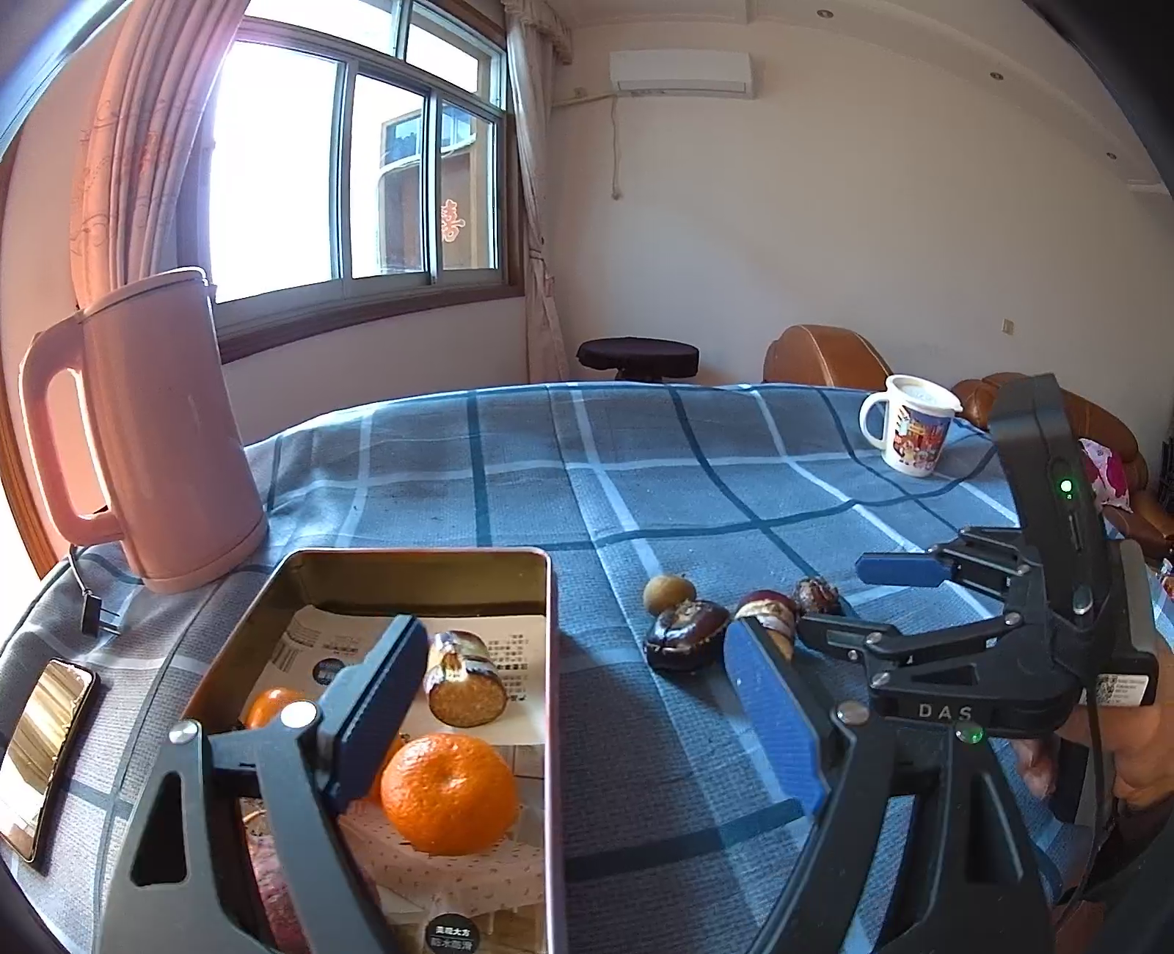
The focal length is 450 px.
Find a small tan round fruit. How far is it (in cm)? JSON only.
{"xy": [668, 593], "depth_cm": 23.1}
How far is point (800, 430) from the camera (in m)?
0.454
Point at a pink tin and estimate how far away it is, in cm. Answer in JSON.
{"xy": [412, 560], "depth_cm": 21.8}
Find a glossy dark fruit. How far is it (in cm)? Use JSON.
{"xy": [687, 635], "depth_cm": 19.4}
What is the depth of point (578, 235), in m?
2.246
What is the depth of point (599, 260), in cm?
228.8
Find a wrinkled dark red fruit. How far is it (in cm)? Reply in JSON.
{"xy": [817, 595], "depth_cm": 20.2}
